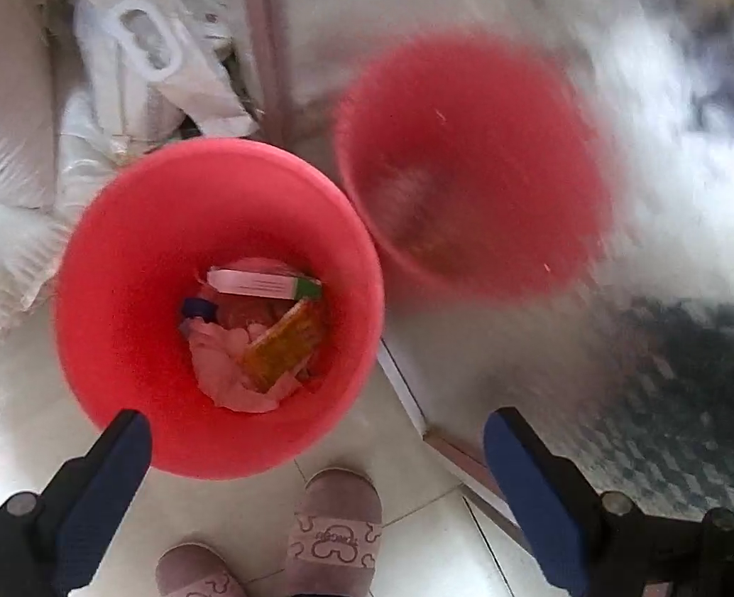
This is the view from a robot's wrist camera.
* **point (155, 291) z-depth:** 39cm
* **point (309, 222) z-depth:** 34cm
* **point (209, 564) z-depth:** 43cm
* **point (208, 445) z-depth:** 29cm
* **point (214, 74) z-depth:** 29cm
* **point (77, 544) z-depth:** 6cm
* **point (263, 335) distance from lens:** 44cm
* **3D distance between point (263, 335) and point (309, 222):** 15cm
